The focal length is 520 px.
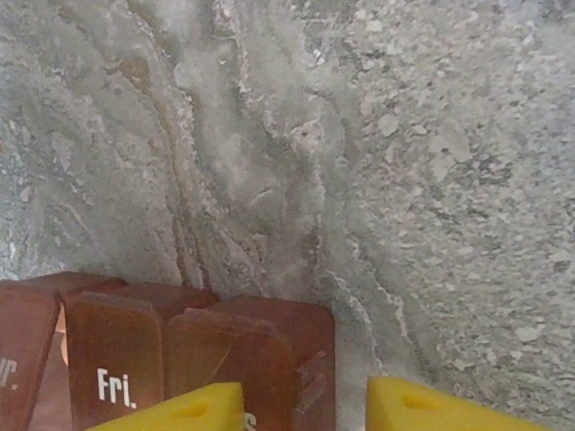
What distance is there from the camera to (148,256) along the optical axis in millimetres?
133

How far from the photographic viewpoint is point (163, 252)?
5.15 inches

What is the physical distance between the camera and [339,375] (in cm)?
11.1

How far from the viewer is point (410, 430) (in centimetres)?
7.1

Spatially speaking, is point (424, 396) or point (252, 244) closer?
point (424, 396)

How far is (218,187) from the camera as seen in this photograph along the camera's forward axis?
0.396 ft

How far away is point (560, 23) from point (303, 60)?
4.8cm

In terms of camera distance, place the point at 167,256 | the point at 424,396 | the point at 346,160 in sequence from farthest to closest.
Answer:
the point at 167,256 → the point at 346,160 → the point at 424,396

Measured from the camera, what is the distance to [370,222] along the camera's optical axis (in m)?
0.10

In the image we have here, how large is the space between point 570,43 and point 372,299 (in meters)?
0.06

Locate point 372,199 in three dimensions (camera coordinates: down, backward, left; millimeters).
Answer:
(-3, -103, -17)

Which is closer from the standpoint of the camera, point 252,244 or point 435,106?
point 435,106

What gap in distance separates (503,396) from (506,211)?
0.113ft

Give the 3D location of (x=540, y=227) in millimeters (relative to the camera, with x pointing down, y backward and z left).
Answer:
(2, -89, -44)

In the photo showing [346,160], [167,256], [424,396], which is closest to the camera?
[424,396]

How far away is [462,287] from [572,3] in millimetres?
52

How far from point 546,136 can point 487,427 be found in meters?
0.05

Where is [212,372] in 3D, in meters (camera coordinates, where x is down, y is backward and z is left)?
(0.029, -0.097, 0.014)

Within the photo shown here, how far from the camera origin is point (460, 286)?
97mm

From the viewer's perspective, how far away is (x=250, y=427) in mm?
95

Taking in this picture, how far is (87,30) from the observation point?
0.14 meters

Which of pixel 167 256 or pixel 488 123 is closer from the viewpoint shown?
pixel 488 123

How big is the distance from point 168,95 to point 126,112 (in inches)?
0.57
